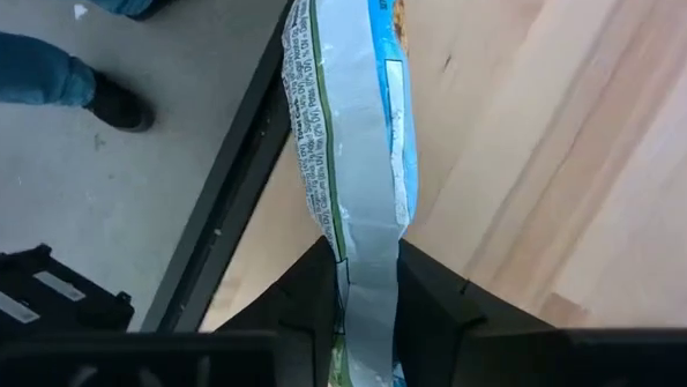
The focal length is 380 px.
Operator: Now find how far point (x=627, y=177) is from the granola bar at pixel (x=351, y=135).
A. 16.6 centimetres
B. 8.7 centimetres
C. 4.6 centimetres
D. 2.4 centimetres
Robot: B
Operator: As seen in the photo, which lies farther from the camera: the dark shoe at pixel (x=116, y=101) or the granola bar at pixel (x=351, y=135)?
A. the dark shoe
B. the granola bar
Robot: A
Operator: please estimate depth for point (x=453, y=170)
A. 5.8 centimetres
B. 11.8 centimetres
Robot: B
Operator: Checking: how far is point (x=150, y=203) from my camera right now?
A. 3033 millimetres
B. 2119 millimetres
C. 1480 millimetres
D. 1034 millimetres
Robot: D
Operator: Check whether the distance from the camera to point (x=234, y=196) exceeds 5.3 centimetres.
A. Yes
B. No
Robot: A
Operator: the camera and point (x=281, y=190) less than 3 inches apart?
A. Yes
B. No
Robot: B
